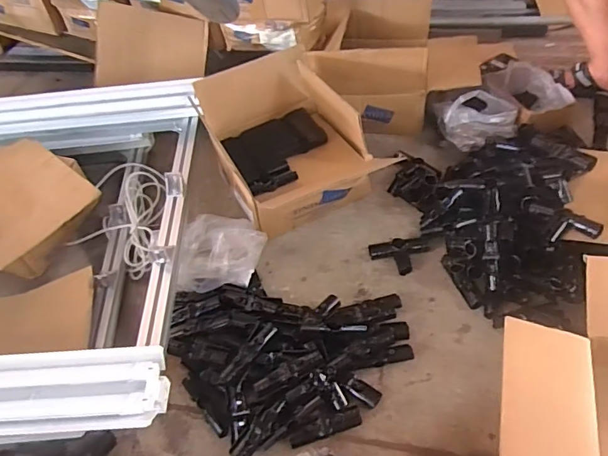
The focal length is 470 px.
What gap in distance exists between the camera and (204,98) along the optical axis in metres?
1.163

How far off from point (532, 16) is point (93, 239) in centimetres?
163.7

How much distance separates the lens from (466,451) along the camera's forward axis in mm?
807

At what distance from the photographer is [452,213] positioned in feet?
3.494

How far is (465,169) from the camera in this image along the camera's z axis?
3.815 feet

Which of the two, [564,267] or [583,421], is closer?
[583,421]

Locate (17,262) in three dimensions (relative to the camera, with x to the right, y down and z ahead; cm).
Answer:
(-63.7, 7.7, 105.2)

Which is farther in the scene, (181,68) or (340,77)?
(181,68)

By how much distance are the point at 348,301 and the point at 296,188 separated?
280 millimetres

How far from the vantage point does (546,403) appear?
0.685 metres

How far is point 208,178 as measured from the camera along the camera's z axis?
123.2 centimetres

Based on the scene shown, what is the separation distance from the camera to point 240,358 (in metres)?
0.858

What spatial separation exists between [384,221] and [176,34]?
0.919 m

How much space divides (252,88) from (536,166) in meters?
0.691

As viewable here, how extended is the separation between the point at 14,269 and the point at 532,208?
1.122 m

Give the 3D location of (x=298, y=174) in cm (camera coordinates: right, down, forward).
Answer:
(-1.3, -12.8, 112.7)

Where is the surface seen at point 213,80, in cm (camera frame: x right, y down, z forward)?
(-22.1, -36.0, 115.9)

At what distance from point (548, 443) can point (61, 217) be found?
1.048 meters

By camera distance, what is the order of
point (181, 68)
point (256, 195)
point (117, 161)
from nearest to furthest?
point (256, 195), point (117, 161), point (181, 68)

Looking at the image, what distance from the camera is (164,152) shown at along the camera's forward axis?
1444 mm

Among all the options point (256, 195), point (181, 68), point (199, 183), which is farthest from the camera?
point (181, 68)

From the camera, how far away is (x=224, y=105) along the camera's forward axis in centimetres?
118.7

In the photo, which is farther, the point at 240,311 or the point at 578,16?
the point at 578,16
